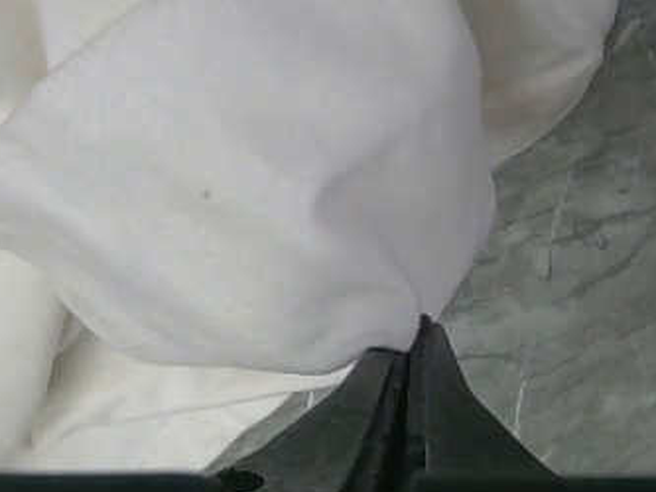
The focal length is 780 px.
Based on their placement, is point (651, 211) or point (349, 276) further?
point (651, 211)

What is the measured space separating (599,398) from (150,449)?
0.16 m

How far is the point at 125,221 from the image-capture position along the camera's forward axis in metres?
0.14

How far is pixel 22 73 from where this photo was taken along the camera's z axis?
0.594ft

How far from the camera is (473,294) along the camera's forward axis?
0.26m

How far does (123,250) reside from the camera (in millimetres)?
146

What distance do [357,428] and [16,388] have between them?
7.04 inches

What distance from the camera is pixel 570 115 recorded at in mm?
240

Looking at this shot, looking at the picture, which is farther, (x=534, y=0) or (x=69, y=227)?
(x=534, y=0)

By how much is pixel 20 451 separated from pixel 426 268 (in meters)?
0.18

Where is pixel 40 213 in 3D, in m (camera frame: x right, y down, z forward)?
(-0.051, -0.006, 0.146)

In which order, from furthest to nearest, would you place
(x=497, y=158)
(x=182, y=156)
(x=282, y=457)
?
(x=497, y=158), (x=182, y=156), (x=282, y=457)

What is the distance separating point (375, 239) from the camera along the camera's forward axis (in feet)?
0.48

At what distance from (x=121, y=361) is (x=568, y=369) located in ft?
0.50

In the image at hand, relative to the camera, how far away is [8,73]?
7.10 inches

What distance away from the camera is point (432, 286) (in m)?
0.16

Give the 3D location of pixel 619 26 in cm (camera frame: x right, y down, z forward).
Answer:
(9.0, -6.9, 23.0)

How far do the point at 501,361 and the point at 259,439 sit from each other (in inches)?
3.62

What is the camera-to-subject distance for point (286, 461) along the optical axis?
0.08 meters

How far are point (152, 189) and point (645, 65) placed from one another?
167mm

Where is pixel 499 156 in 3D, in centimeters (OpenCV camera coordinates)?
(5.4, -2.8, 23.9)

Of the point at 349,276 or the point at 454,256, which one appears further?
the point at 454,256

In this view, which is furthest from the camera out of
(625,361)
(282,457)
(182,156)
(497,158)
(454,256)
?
(625,361)
